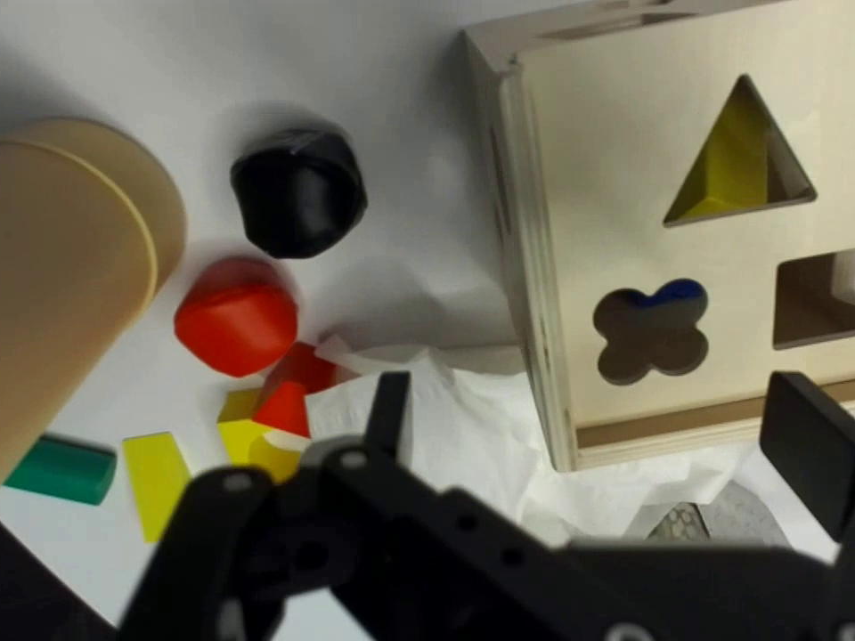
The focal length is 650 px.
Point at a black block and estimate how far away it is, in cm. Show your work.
Location: (299, 192)
Opposite edges: (240, 210), (362, 175)
Apparent size = √((362 − 240)² + (210 − 175)²) = 127 px
Actual size ≈ 5.4 cm
Distance from the camera = focal length × actual size / apparent size = 650 × 5.4 / 127 = 27.6 cm
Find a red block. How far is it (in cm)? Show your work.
Location: (237, 320)
Opposite edges: (198, 276), (280, 358)
Apparent size = √((280 − 198)² + (358 − 276)²) = 116 px
Actual size ≈ 5.6 cm
Distance from the camera = focal length × actual size / apparent size = 650 × 5.6 / 116 = 31.4 cm
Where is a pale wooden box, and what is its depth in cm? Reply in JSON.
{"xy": [724, 255], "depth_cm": 21.3}
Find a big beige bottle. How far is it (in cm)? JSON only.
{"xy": [20, 295], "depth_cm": 19.9}
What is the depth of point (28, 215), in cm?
22.2
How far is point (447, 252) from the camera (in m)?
0.339
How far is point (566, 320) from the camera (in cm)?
22.1
